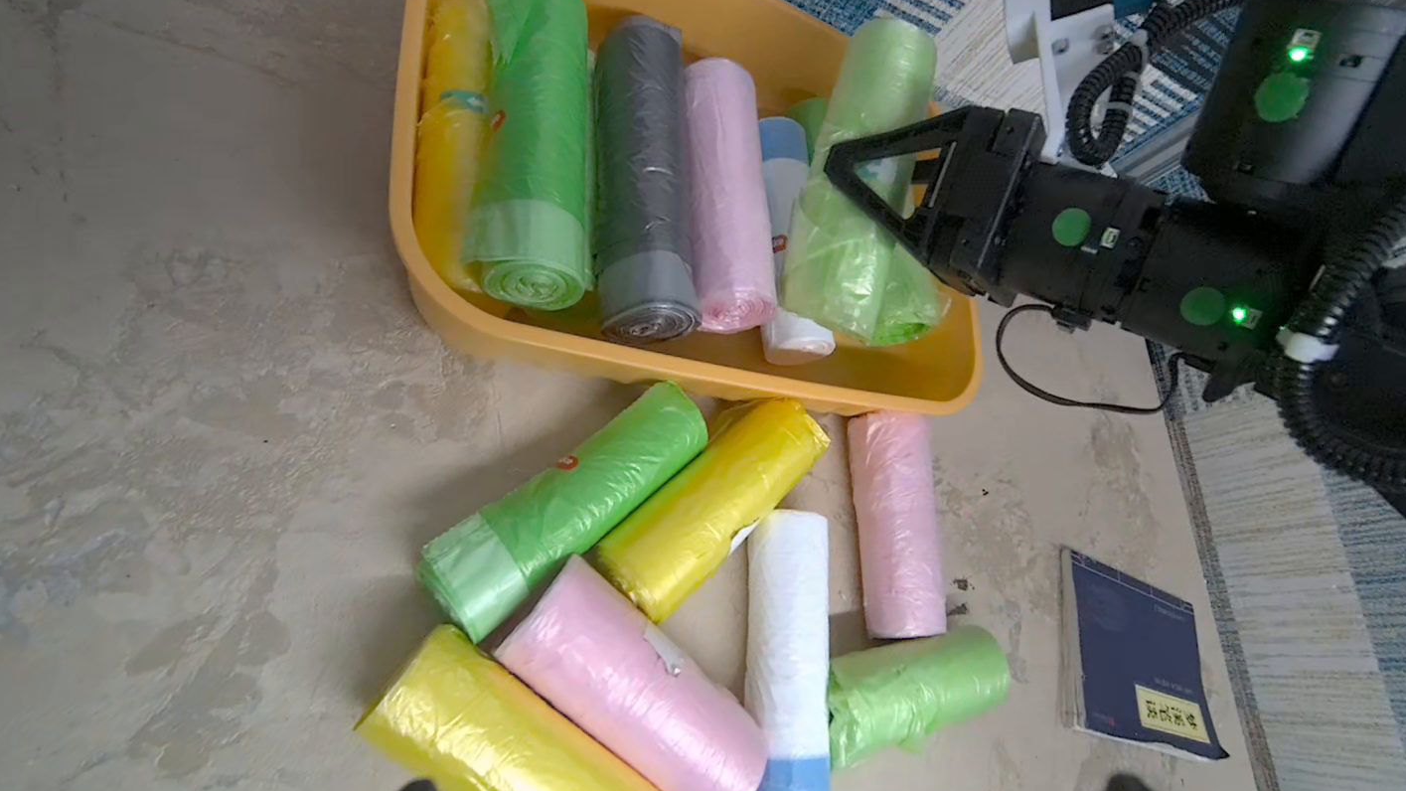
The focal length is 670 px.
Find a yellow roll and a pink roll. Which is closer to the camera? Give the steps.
Yellow roll: at (459, 722), depth ≈ 25.9 cm
Pink roll: at (584, 652), depth ≈ 28.5 cm
Depths: 25.9 < 28.5
Closer to the camera: yellow roll
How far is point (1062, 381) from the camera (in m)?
0.62
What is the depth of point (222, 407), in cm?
27.3
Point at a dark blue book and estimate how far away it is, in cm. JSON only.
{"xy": [1135, 677], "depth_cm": 54.3}
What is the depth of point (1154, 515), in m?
0.64
